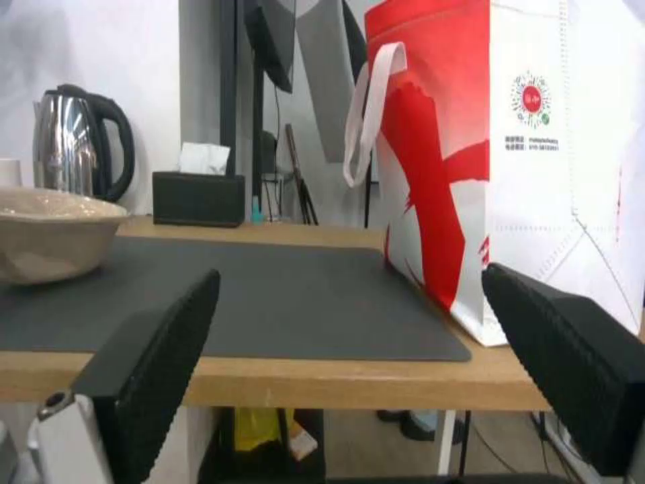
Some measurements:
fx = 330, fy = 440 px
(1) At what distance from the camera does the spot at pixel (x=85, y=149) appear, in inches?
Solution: 29.7
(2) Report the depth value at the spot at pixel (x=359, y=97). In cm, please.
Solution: 45.9
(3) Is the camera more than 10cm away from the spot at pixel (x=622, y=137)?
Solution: Yes
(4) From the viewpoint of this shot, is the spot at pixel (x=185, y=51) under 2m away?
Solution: Yes
